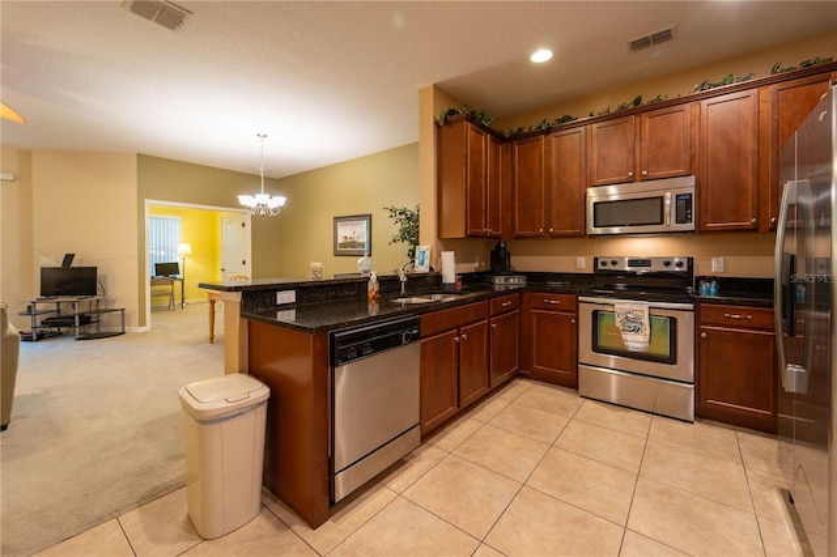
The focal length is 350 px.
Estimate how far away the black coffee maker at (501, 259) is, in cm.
394.3
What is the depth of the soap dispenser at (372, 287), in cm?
258.0
